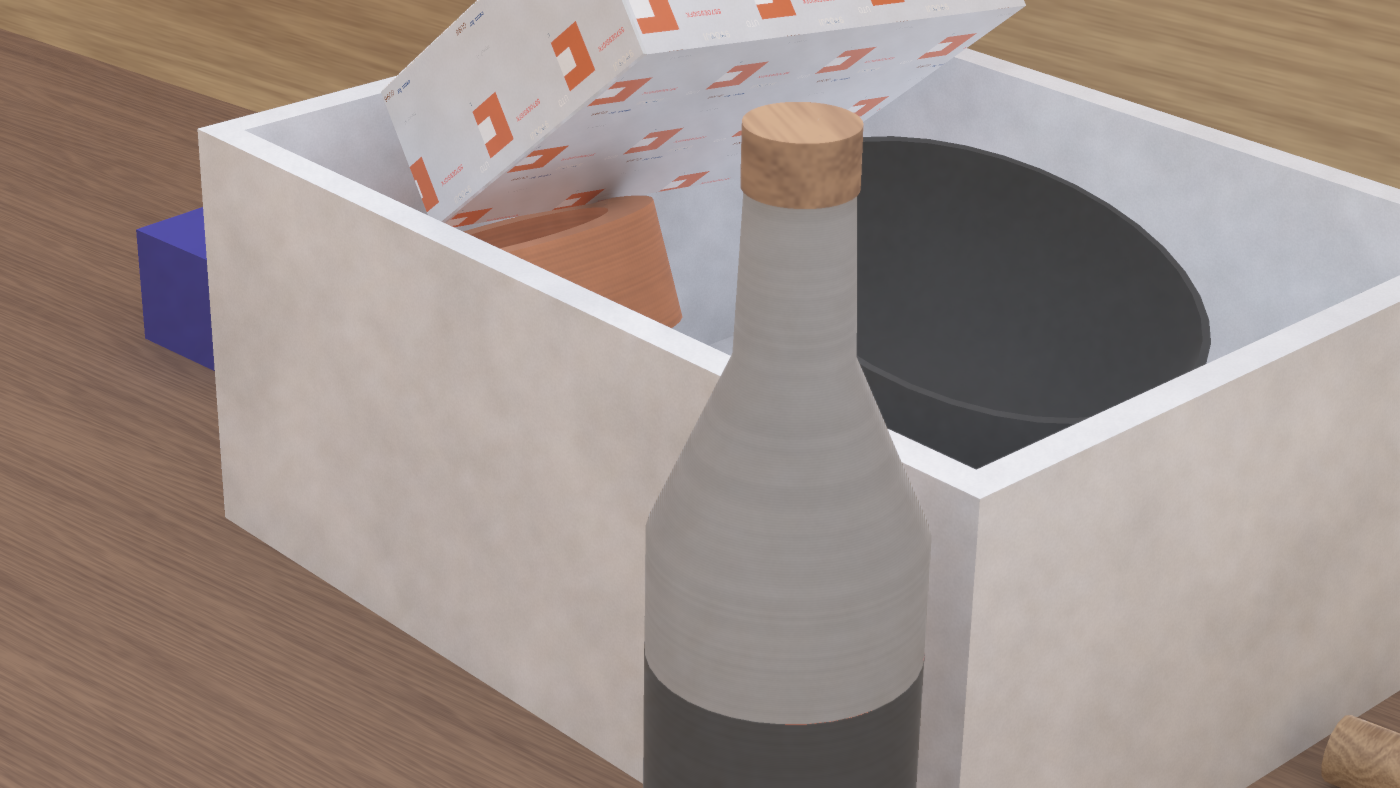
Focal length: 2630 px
<question>Find the distance between the bowl near [1007, 300] and the camera. Tell me briefly.</question>
<answer>951 millimetres, roughly.</answer>
<question>Find the distance between the bottle near [788, 512] and the camera. Tell me briefly.</question>
<answer>Estimated at 664 millimetres.</answer>
<question>Can you tell me whether the box near [644, 90] or the point at [51, 323] is closer to the camera? Answer in a sentence.</question>
<answer>The box near [644, 90] is closest.</answer>
<question>how about the point at [497, 125], is it farther than 2000 millimetres from the camera
Yes or no?</question>
<answer>No</answer>
